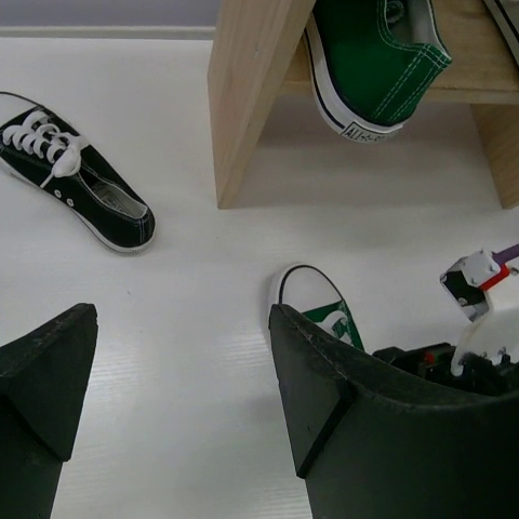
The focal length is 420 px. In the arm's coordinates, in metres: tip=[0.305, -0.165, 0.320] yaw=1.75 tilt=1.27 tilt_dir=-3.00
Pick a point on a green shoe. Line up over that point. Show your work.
Green shoe: pixel (376, 51)
Spot straight below the gripper: (156, 392)
Offset right in the picture ≈ 0.126 m
Offset up in the picture ≈ 0.185 m
Picture right, in the arm's axes = (cos(yaw), sin(yaw)) = (cos(1.75), sin(1.75)) = (-0.178, 0.984)
Picture up, in the arm's axes = (-sin(yaw), cos(yaw)) = (-0.984, -0.178)
Move = offset right × picture right + offset up × picture up = 0.126 × (-0.178, 0.984) + 0.185 × (-0.984, -0.178) = (-0.204, 0.091) m
New position = tip + move = (0.305, -0.165) + (-0.204, 0.091) = (0.101, -0.074) m
Length of the move = √((-0.204)² + 0.091²) = 0.223 m
Lined up already (within 0.02 m)? 0.223 ≥ 0.02, so no
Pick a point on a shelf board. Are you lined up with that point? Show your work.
Shelf board: pixel (482, 75)
Spot straight below the gripper: (156, 392)
Offset right in the picture ≈ 0.246 m
Offset up in the picture ≈ 0.223 m
Picture right, in the arm's axes = (cos(yaw), sin(yaw)) = (cos(1.75), sin(1.75)) = (-0.178, 0.984)
Picture up, in the arm's axes = (-sin(yaw), cos(yaw)) = (-0.984, -0.178)
Move = offset right × picture right + offset up × picture up = 0.246 × (-0.178, 0.984) + 0.223 × (-0.984, -0.178) = (-0.263, 0.202) m
New position = tip + move = (0.305, -0.165) + (-0.263, 0.202) = (0.042, 0.037) m
Length of the move = √((-0.263)² + 0.202²) = 0.332 m
Lined up (within 0.02 m)? 0.332 ≥ 0.02, so no
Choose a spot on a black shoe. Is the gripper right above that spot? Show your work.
Black shoe: pixel (38, 146)
Spot straight below the gripper: (156, 392)
Offset right in the picture ≈ -0.128 m
Offset up in the picture ≈ 0.231 m
Picture right, in the arm's axes = (cos(yaw), sin(yaw)) = (cos(1.75), sin(1.75)) = (-0.178, 0.984)
Picture up, in the arm's axes = (-sin(yaw), cos(yaw)) = (-0.984, -0.178)
Move = offset right × picture right + offset up × picture up = -0.128 × (-0.178, 0.984) + 0.231 × (-0.984, -0.178) = (-0.205, -0.167) m
New position = tip + move = (0.305, -0.165) + (-0.205, -0.167) = (0.100, -0.332) m
Length of the move = √((-0.205)² + (-0.167)²) = 0.264 m
Lined up (within 0.02 m)? 0.264 ≥ 0.02, so no
